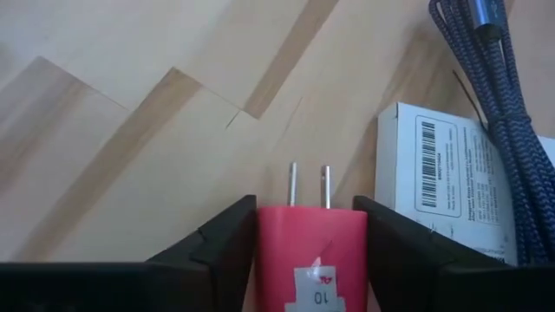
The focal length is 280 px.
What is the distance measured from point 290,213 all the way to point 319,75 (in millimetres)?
70

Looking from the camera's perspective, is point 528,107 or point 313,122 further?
point 528,107

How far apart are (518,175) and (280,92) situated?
0.311 feet

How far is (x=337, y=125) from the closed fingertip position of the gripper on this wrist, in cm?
3.8

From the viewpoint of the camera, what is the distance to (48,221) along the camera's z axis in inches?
3.62

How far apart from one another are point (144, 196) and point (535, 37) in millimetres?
220

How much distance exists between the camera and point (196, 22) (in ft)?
0.397

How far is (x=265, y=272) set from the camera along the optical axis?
0.271 ft

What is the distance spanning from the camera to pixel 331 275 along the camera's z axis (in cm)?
8.0

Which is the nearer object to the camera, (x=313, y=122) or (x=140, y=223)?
(x=140, y=223)

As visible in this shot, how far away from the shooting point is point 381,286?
3.29 inches

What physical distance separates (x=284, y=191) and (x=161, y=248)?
48 millimetres

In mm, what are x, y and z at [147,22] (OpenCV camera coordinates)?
(-54, -57, 117)

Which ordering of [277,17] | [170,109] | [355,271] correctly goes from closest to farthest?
1. [355,271]
2. [170,109]
3. [277,17]

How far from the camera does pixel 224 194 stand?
105mm

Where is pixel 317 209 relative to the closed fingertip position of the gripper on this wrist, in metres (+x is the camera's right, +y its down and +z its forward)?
(0.001, -0.003, -0.025)

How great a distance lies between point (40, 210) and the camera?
9.2 cm

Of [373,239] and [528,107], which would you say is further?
[528,107]

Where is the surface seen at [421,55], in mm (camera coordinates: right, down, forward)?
(72, -51, 141)

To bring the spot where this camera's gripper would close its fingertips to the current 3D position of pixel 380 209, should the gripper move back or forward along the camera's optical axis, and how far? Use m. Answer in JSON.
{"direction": "back", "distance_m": 0.018}

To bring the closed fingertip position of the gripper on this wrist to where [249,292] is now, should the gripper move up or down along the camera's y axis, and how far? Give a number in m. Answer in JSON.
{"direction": "down", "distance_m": 0.028}

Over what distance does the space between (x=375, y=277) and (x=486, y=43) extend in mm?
107

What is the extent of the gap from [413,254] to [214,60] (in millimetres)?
101

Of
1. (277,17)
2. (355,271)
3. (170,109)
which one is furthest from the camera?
(277,17)

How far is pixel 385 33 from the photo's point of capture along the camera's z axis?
0.140 metres

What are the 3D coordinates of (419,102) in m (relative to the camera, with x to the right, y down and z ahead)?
(0.067, -0.026, 0.133)

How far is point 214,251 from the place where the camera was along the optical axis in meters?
0.064
